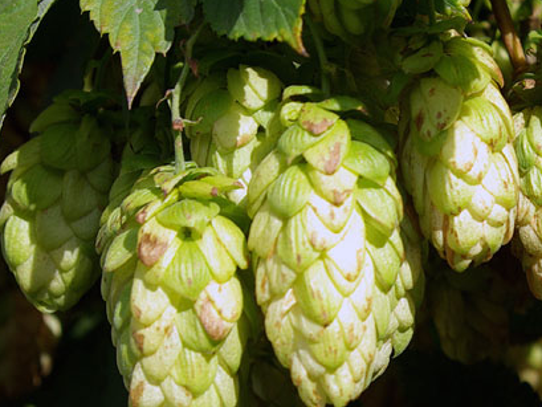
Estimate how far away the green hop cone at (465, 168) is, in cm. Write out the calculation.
Endpoints: (441, 36), (463, 271)
True span ~ 3.7 cm
Apparent span = sqrt((463 - 441)**2 + (271 - 36)**2) = 236 px
Focal length ~ 3190 px
Depth = focal length * true span / apparent span = 3190 * 3.7 / 236 = 50.0 cm
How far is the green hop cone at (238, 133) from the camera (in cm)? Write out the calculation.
Endpoints: (275, 75), (230, 197)
True span ~ 2.0 cm
Apparent span = sqrt((275 - 230)**2 + (197 - 75)**2) = 130 px
Depth = focal length * true span / apparent span = 3190 * 2.0 / 130 = 49.1 cm
